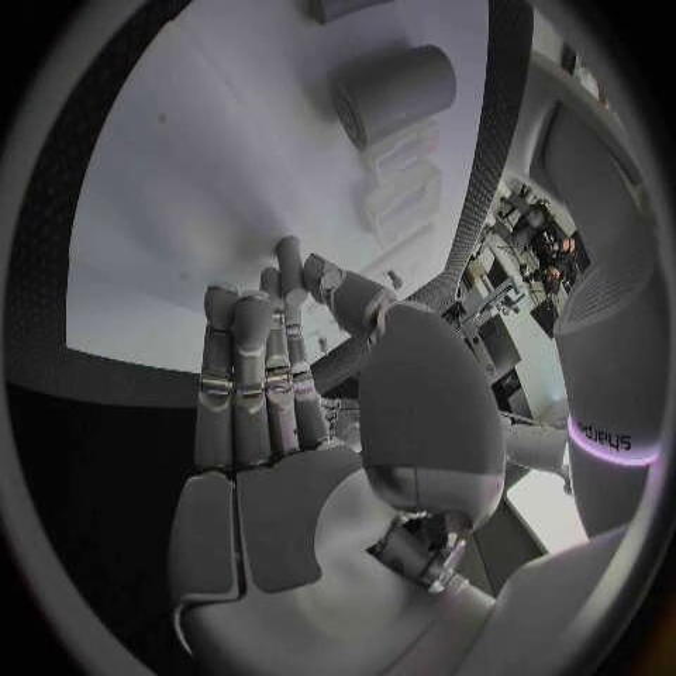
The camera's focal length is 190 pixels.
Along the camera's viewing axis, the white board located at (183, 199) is 7.3 cm out.
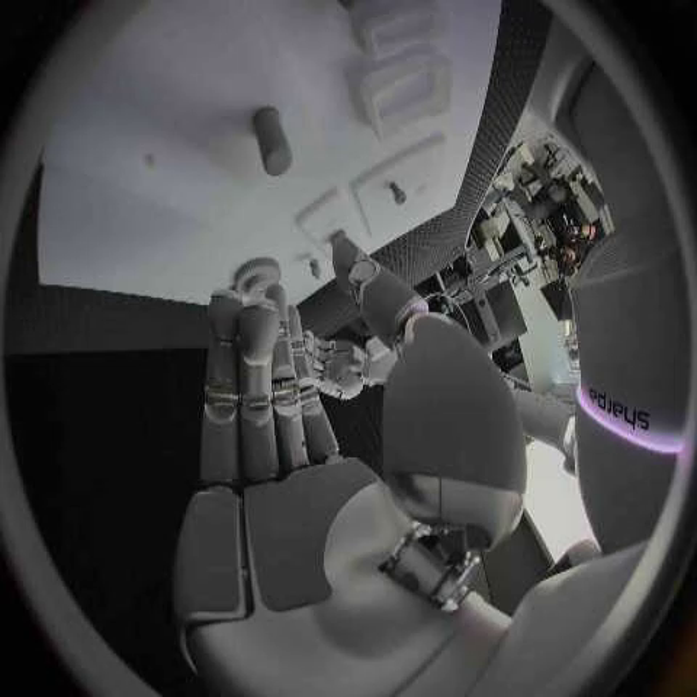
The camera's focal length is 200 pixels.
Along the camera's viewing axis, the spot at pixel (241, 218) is 14.9 cm out.
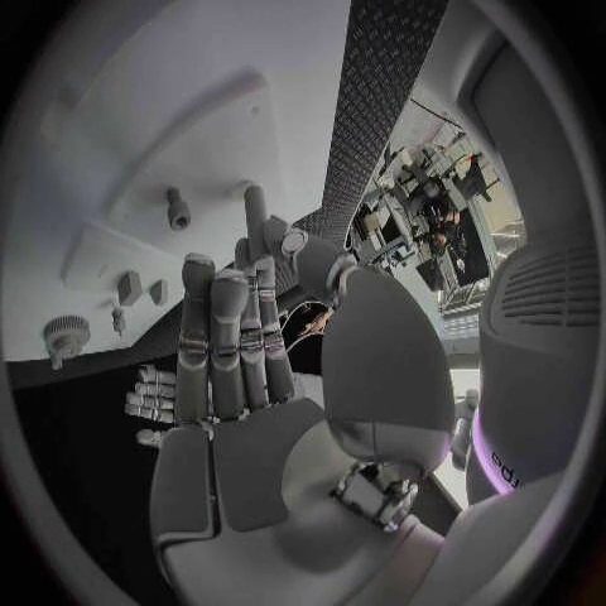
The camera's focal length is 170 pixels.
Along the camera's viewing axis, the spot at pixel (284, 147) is 10.4 cm out.
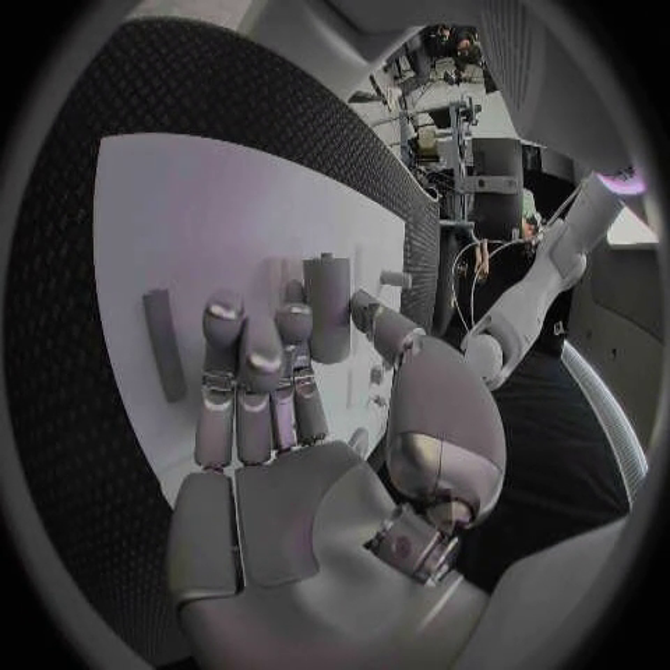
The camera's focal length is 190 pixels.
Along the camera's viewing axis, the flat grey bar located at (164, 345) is 7.5 cm out.
